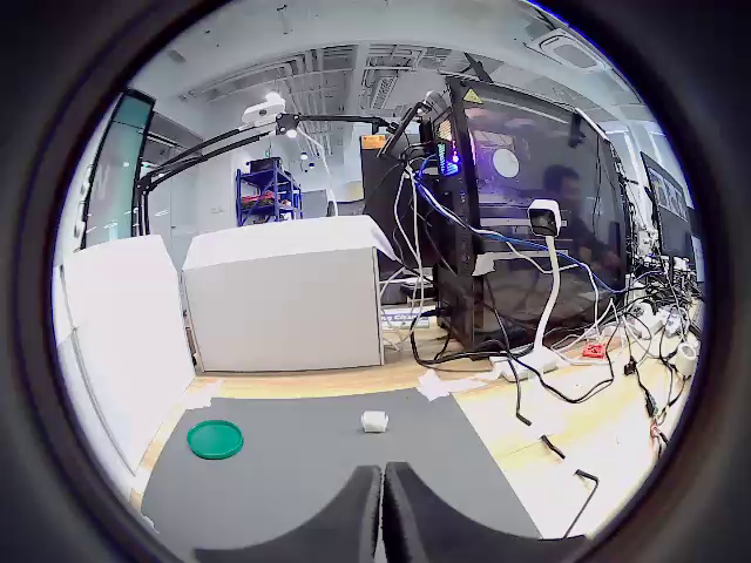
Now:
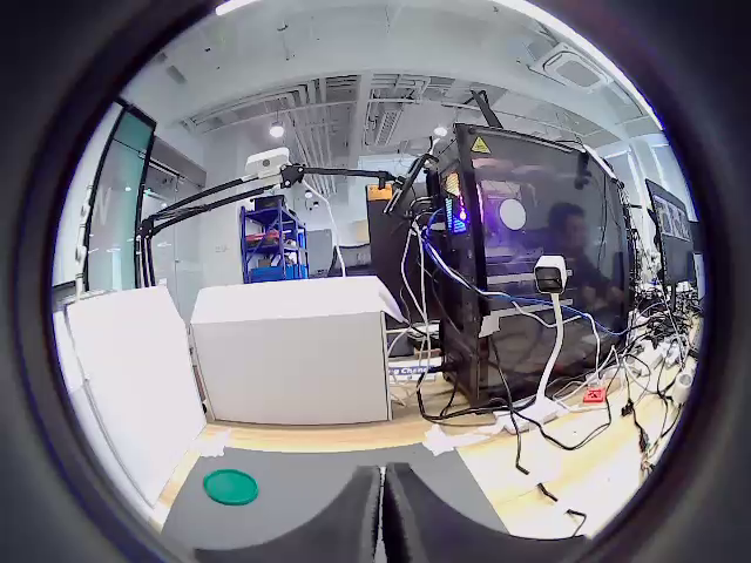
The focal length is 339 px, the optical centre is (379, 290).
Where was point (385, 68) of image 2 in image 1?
[382, 39]
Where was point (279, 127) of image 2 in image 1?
[276, 94]
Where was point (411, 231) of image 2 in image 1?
[404, 174]
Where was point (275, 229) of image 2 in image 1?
[270, 190]
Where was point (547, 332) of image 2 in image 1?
[543, 280]
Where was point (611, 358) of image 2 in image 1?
[610, 314]
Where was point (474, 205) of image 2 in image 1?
[467, 150]
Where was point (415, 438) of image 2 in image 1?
[409, 382]
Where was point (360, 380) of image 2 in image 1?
[352, 320]
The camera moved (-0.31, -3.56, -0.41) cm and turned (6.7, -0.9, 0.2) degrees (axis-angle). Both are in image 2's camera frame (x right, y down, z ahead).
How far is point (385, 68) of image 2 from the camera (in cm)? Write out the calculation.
Same point in image 1: (382, 39)
Lens distortion: too large to triangulate
Depth by eye: about 239.0 cm
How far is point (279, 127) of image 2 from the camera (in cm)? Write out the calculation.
Same point in image 1: (276, 94)
Lens distortion: too large to triangulate
Depth by eye: about 393.6 cm
